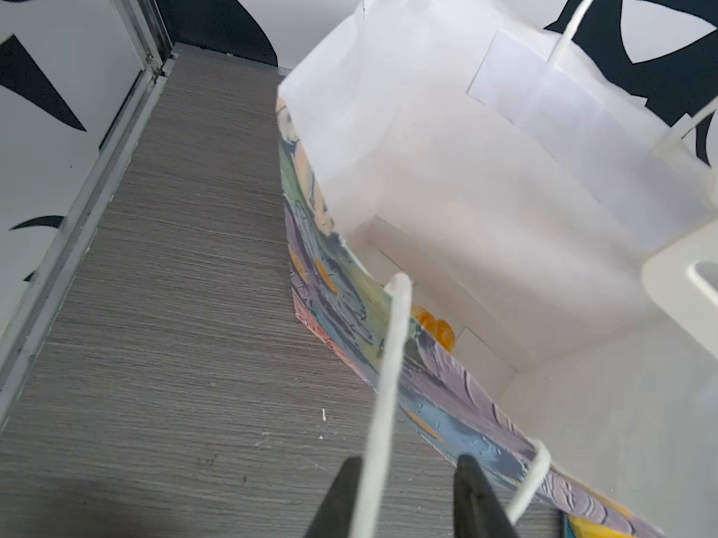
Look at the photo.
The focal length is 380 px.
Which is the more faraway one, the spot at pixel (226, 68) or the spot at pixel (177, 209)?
The spot at pixel (226, 68).
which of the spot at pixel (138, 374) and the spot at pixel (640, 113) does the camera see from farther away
The spot at pixel (138, 374).
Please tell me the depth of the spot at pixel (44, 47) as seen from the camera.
40.9 cm.
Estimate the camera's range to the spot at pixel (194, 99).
48.5 cm.
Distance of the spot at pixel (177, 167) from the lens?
44.7 cm.
